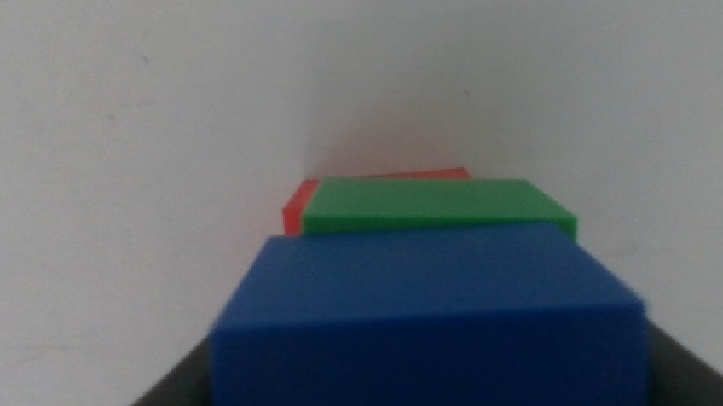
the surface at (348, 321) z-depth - 10.4 centimeters
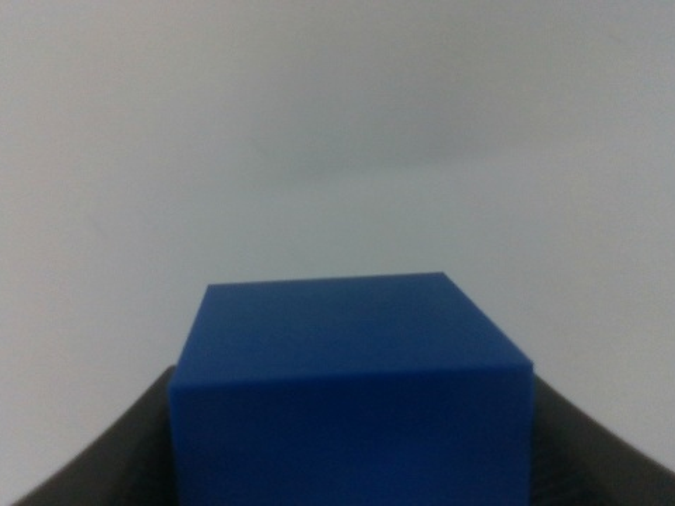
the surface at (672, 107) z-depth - 21.3 centimeters
